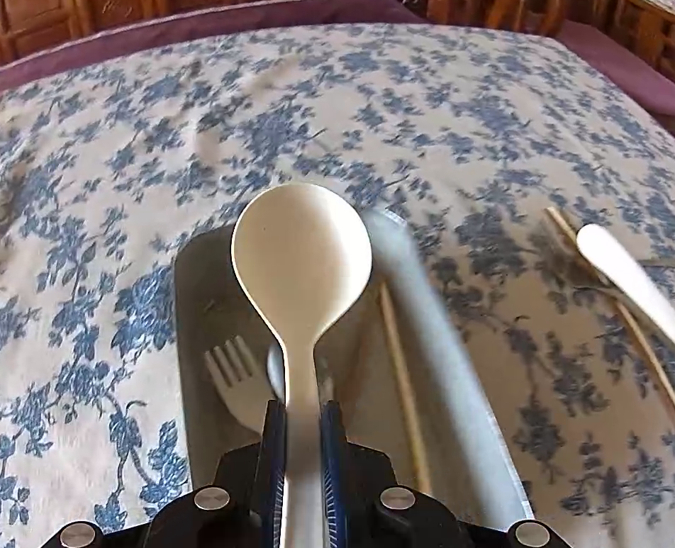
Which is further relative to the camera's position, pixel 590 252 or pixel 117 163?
pixel 117 163

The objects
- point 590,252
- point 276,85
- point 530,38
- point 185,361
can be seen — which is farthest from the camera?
point 530,38

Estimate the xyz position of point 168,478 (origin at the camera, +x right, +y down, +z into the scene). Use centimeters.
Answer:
(-8.3, 10.1, 18.7)

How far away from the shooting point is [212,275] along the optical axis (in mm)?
231

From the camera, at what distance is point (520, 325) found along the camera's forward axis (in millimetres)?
258

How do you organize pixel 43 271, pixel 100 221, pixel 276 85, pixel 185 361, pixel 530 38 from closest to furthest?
pixel 185 361
pixel 43 271
pixel 100 221
pixel 276 85
pixel 530 38

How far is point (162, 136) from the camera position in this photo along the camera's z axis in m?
0.372

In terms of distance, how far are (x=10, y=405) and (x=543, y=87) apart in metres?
0.644

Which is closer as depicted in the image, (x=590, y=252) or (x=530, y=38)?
(x=590, y=252)

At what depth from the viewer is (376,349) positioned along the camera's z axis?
0.242 m

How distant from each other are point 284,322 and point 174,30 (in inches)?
39.81

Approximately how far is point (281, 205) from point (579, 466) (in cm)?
20.9

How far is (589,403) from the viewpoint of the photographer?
22.4 cm

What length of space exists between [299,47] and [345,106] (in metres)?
0.165

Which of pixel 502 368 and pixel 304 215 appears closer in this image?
pixel 304 215

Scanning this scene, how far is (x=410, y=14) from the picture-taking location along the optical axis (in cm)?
93.6

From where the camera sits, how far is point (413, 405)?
219 millimetres

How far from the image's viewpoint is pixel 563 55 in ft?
1.976

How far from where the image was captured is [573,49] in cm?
87.1

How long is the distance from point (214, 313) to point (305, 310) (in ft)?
0.332

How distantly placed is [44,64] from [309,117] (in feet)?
2.943

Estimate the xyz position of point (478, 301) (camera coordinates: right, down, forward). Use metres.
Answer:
(0.090, 0.017, 0.268)

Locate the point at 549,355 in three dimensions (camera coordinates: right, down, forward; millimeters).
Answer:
(132, 48, 244)
